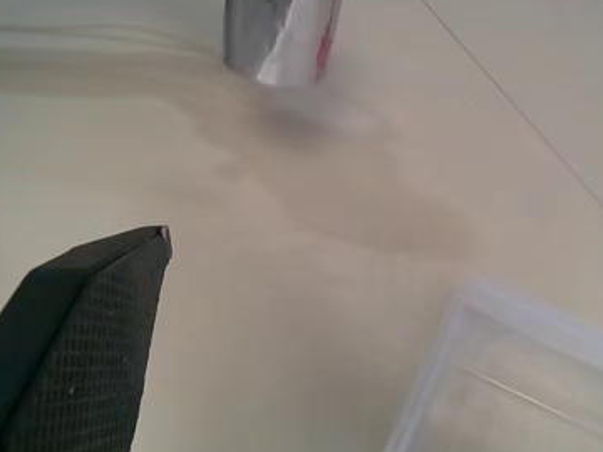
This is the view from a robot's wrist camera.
How far do you reckon pixel (505,91) is from pixel (367,250) (cm)? No need to be exact. Tell me briefly. Straight line: 26 centimeters.
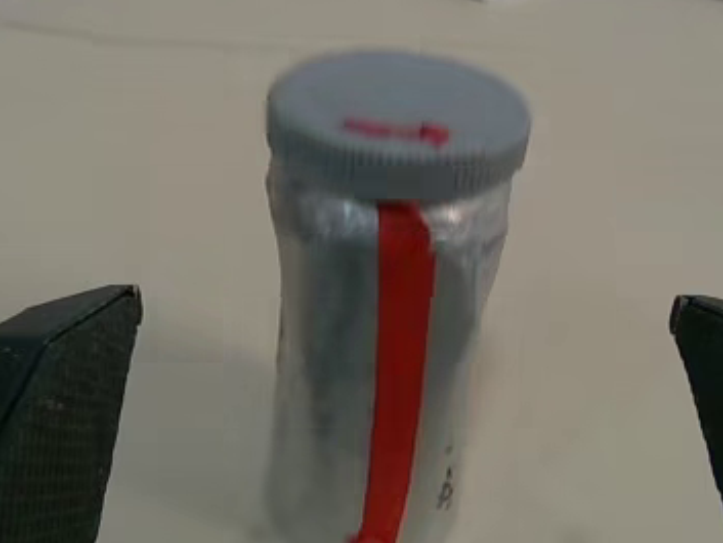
How far do you reckon pixel (54,480) is from pixel (392,388) (cm)? No need to be exact. Tell me briefly. Straight line: 8 centimeters.
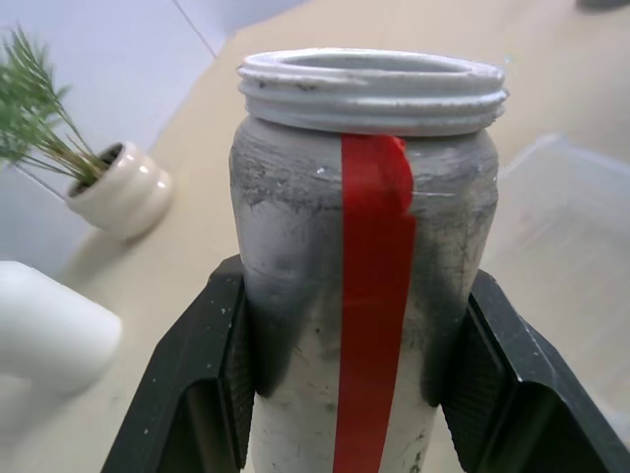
How far do you reckon pixel (463,436) is from pixel (564,236) (cm)? No need to be exact. Tell me briefly. Straight line: 16 centimeters.
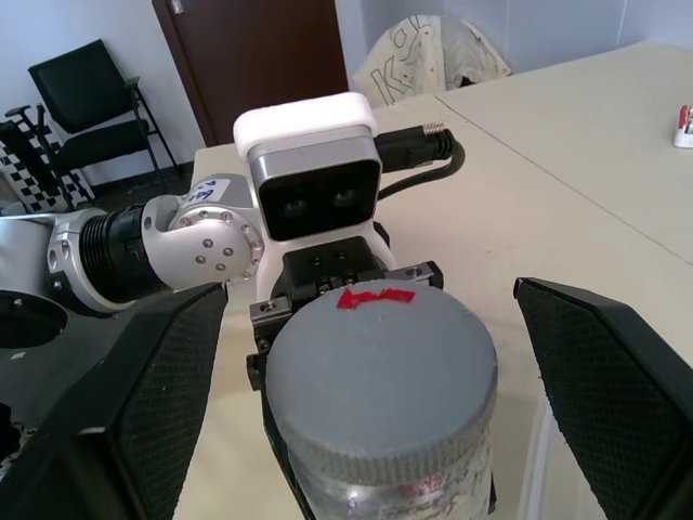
How far do you reckon pixel (83,381) is from pixel (519,297) (cm)? No need to be exact. Tell me briefly. Straight line: 9 centimeters.
